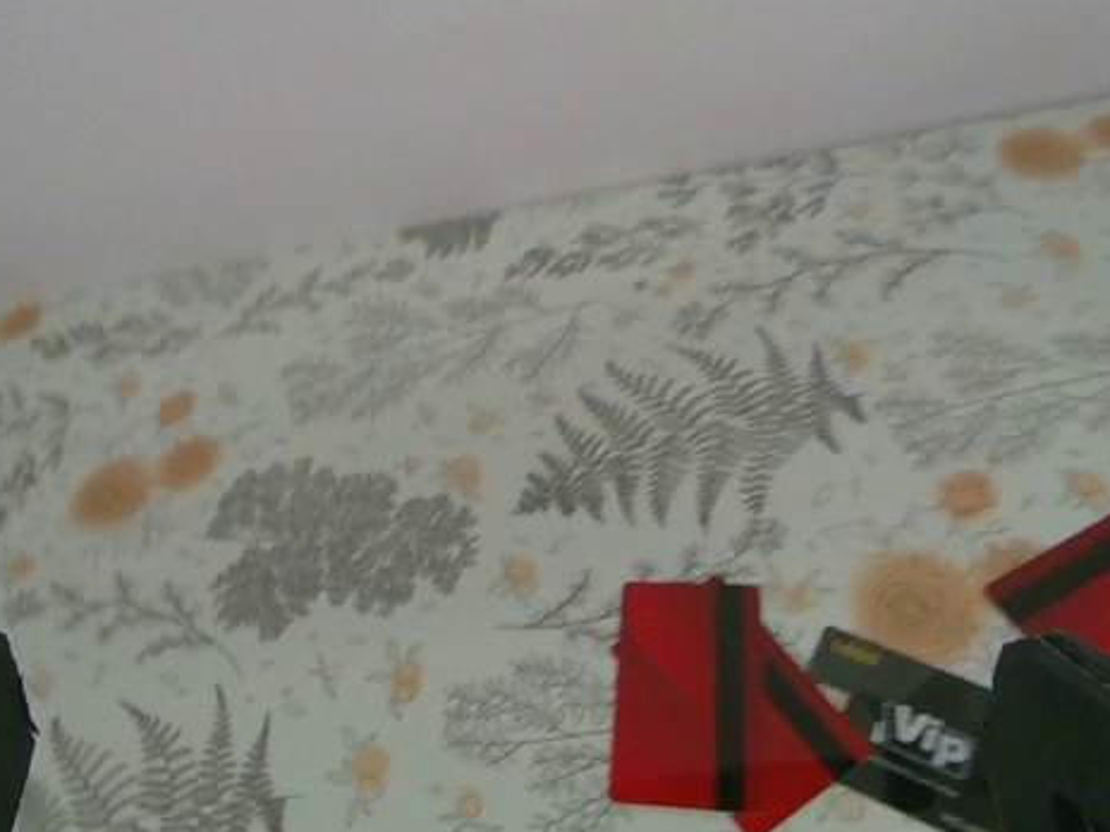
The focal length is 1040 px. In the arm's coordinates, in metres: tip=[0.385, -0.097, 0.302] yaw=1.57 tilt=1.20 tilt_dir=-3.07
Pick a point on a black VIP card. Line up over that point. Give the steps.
Black VIP card: pixel (919, 708)
Going straight down, the gripper lands: below the picture
Gap right in the picture ≈ 0.089 m
Gap up in the picture ≈ 0.108 m
Picture right, in the arm's axes = (cos(yaw), sin(yaw)) = (cos(1.57), sin(1.57)) = (0.001, 1.000)
Picture up, in the arm's axes = (-sin(yaw), cos(yaw)) = (-1.000, 0.001)
Move = gap right × picture right + gap up × picture up = 0.089 × (0.001, 1.000) + 0.108 × (-1.000, 0.001) = (-0.108, 0.089) m
Goal = tip + move = (0.385, -0.097) + (-0.108, 0.089) = (0.277, -0.008) m
Distance to move = √((-0.108)² + 0.089²) = 0.140 m
Lined up to begin with (within 0.02 m)? 0.140 ≥ 0.02, so no
